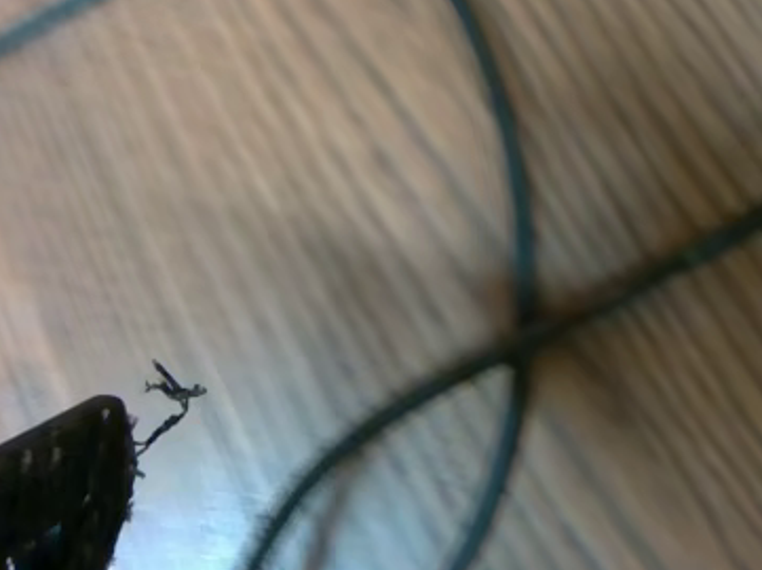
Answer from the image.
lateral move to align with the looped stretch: Right: 16 mm.
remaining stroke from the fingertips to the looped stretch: 47 mm.
